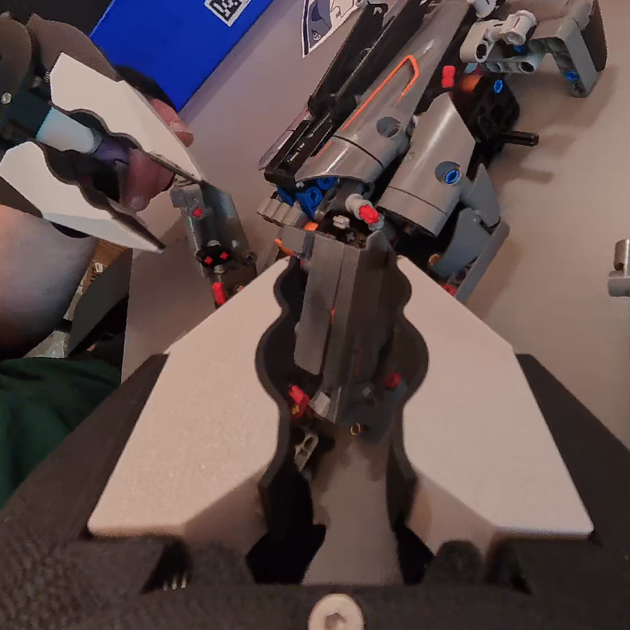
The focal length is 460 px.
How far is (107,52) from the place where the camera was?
447 millimetres

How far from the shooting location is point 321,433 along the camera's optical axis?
0.21 metres

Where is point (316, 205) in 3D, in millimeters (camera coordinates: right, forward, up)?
(1, 163, 39)

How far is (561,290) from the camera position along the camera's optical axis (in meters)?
0.15

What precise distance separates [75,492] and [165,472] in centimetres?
1.2

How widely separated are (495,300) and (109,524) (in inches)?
5.75

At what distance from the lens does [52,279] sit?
0.41m

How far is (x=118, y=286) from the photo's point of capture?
613 millimetres

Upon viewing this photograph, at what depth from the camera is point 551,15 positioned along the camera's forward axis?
15.3 cm

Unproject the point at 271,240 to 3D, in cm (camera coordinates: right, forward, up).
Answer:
(-2.6, 29.7, 4.9)

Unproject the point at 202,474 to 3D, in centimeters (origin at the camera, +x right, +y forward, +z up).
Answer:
(-1.7, 7.1, -2.4)

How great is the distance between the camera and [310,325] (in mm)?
152

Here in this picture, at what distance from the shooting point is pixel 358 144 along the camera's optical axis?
15.4cm

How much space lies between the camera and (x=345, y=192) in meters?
0.15
